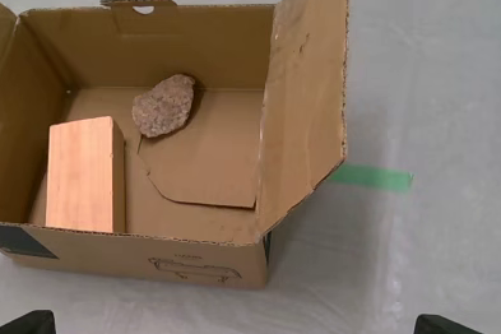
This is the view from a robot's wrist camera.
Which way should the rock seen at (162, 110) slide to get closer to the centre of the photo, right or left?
right

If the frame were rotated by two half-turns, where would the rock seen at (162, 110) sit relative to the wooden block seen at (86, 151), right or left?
right

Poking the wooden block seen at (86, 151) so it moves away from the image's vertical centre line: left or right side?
right

